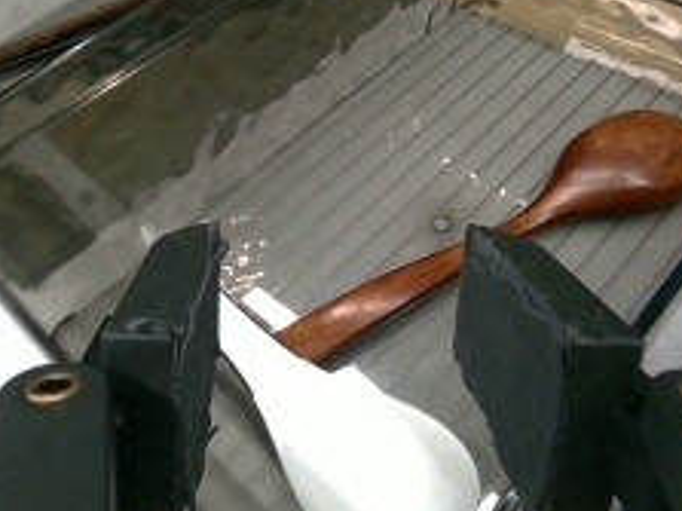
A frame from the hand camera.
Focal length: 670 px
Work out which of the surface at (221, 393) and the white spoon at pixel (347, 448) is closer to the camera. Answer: the white spoon at pixel (347, 448)
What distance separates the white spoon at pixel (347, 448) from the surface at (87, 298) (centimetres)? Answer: approximately 11.2 centimetres
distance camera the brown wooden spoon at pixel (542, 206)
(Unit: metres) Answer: approximately 0.237 metres
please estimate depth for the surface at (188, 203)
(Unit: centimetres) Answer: approximately 25.1 centimetres
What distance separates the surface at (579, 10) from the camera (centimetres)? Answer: approximately 29.0 centimetres
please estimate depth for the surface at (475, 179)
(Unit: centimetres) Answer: approximately 25.5 centimetres
